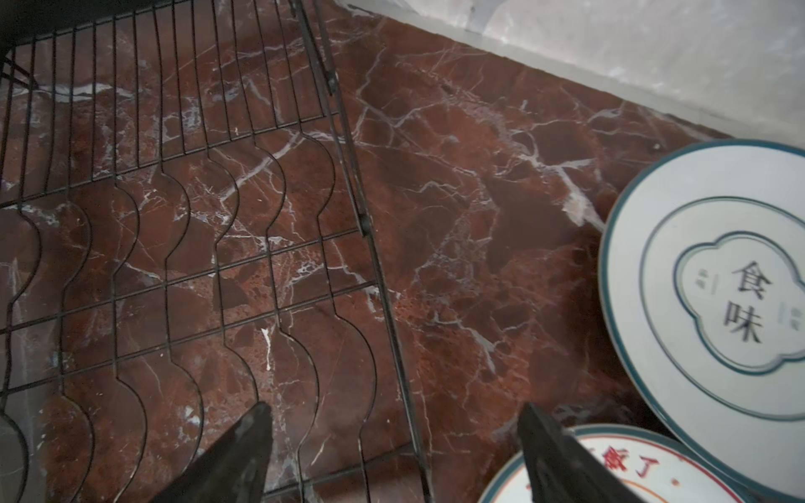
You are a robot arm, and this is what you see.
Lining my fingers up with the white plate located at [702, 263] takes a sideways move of 20.9 centimeters to the right.
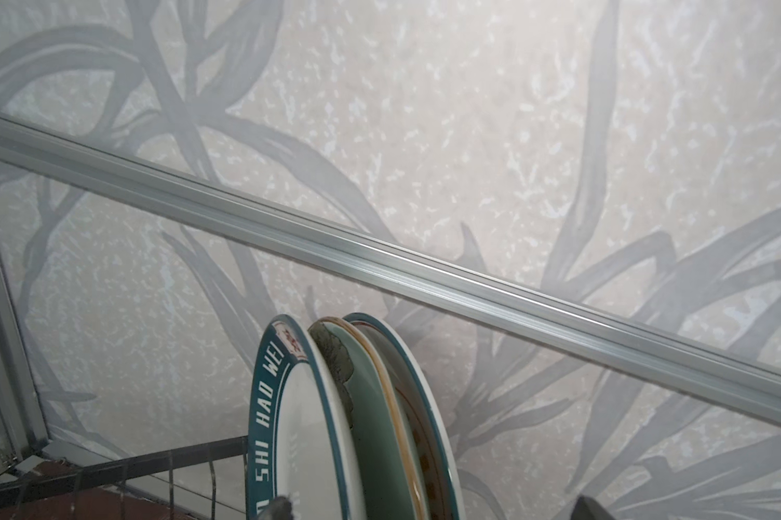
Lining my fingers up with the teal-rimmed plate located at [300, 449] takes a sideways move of 9.0 centimeters to the left.
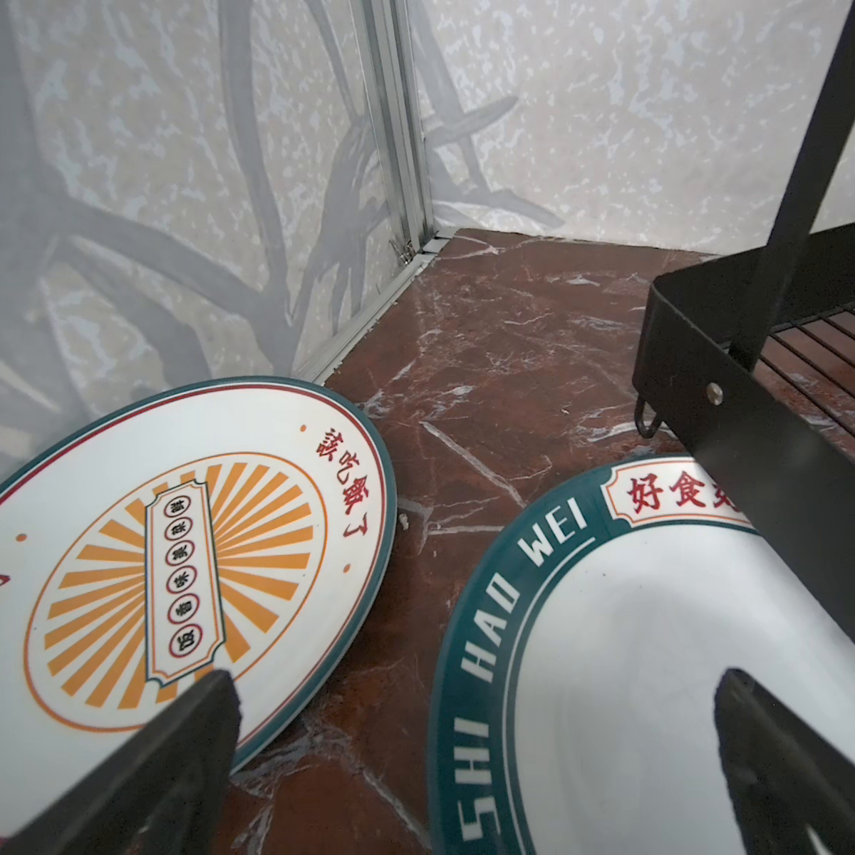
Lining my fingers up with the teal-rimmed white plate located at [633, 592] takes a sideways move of 6.0 centimeters to the right.
